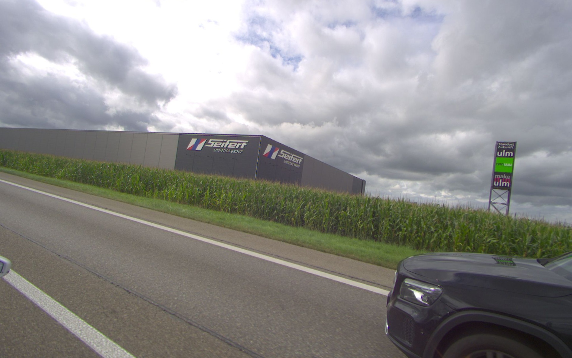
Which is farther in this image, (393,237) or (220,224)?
(393,237)

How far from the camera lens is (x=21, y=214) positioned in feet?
24.2

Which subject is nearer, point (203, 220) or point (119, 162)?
point (203, 220)

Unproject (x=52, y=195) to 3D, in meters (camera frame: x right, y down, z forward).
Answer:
(-9.55, 0.34, 11.98)

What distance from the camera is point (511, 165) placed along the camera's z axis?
71.6 meters

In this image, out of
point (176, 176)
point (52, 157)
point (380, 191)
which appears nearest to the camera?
point (380, 191)

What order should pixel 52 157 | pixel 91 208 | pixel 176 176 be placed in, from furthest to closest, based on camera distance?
pixel 52 157
pixel 176 176
pixel 91 208

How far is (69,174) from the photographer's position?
25216 millimetres

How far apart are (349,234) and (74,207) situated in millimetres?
10150

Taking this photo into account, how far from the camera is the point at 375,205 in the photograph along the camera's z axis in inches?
496

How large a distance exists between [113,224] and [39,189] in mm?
8755

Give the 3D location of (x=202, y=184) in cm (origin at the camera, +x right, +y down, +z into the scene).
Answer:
(-516, -16, 1783)

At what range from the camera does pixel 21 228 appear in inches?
238

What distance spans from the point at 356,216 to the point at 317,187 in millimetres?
4555

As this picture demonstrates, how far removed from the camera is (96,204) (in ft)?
37.1

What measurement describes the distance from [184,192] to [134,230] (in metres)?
10.7

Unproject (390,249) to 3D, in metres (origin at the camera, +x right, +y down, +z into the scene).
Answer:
(3.37, 1.96, 9.57)

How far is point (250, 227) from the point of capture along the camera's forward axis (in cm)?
1000

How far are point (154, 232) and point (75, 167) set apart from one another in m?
22.5

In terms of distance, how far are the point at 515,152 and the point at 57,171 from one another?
8874cm

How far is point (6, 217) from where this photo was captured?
6855 mm

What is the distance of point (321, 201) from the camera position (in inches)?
573

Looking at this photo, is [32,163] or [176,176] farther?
[32,163]
